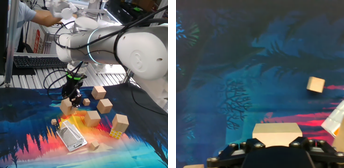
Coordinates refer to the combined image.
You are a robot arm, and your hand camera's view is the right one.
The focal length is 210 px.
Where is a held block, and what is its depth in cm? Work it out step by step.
Location: (277, 133)
Opposite edges: (252, 135), (302, 134)
Size in pixels = √((302 − 252)² + (135 − 134)²) = 50 px
Physical size ≈ 5.9 cm
Depth = focal length × physical size / size in pixels = 210 × 5.9 / 50 = 24.8 cm
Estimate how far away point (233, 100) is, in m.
0.330
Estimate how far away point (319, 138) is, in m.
0.341
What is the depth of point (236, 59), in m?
0.328
